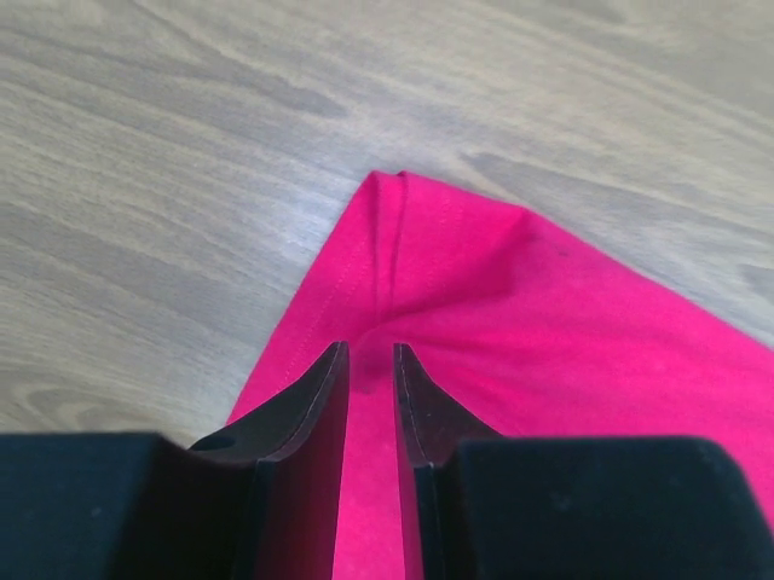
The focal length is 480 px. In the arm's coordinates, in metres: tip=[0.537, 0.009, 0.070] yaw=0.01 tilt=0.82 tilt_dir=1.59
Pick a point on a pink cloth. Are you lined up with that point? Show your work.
Pink cloth: at (544, 335)
Spot straight below the gripper: (376, 334)
Offset right in the picture ~ 0.067 m
Offset up in the picture ~ 0.001 m
Picture right, in the arm's axes = (cos(yaw), sin(yaw)) = (cos(0.01), sin(0.01)) = (1.000, 0.010)
Picture up, in the arm's axes = (-sin(yaw), cos(yaw)) = (-0.010, 1.000)
Move = offset right * picture right + offset up * picture up = 0.067 * (1.000, 0.010) + 0.001 * (-0.010, 1.000) = (0.067, 0.002) m
Goal = tip + move = (0.537, 0.009) + (0.067, 0.002) = (0.604, 0.011) m
Distance to move = sqrt(0.067**2 + 0.002**2) = 0.067 m
Lined up (within 0.02 m)? 0.067 >= 0.02, so no
